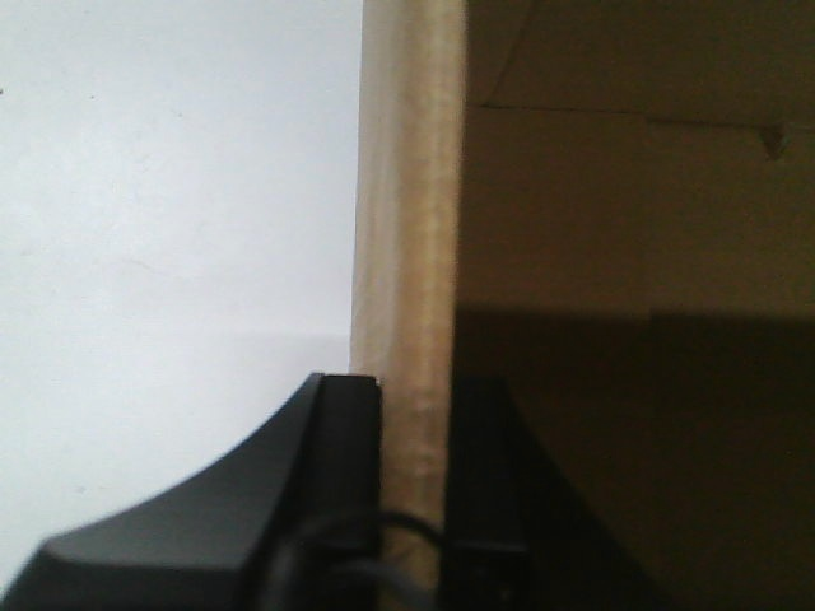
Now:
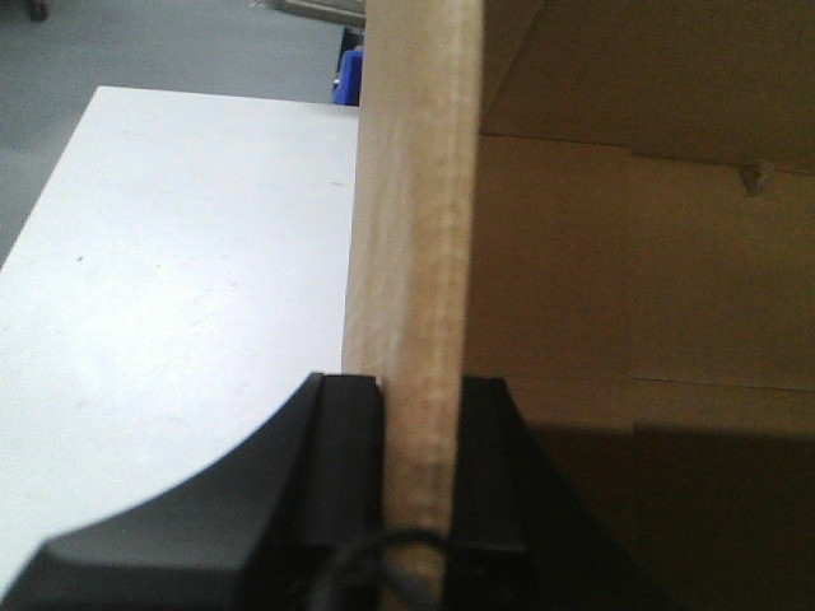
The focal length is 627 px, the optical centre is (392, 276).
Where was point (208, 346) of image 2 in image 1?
[160, 184]
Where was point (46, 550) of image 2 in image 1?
on the gripper
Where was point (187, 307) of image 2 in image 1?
[132, 142]
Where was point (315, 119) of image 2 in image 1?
out of view
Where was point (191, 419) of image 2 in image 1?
[151, 260]
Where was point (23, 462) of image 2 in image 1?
out of view
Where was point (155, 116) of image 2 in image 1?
out of view
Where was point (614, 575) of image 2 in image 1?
on the gripper
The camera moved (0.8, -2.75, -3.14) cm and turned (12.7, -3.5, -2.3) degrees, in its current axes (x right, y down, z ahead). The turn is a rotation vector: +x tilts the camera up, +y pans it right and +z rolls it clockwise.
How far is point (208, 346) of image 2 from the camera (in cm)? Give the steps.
Same point in image 1: (160, 184)
Lens distortion: small
Without the rotation = (160, 184) rotated by (-12.7, 3.5, 2.3) degrees = (206, 316)
Shift in y = 316 - 346 = -30 px
Pixels from centre = 316 - 276 = 40 px
Depth = (focal length · move down - pixels from centre · move ahead) / shift = (627 · (-2.75) - 40 · (-3.14)) / (-30) = (-1724.25 - (-125.6)) / (-30) = -1598.65 / (-30) = 53.3 cm
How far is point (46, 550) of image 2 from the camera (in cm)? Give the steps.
Same point in image 1: it moves with the camera, so can't triangulate
Estimated depth ≈ 5.8 cm
